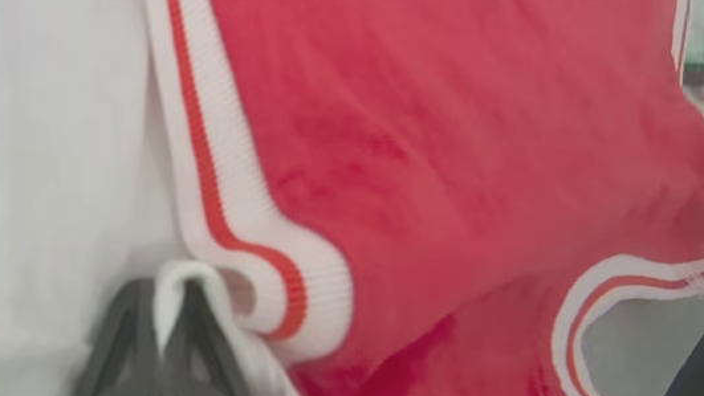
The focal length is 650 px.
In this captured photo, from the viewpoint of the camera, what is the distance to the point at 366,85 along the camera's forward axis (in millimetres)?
150

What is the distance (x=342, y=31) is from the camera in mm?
149

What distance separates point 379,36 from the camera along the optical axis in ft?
0.516

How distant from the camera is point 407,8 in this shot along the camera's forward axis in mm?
169
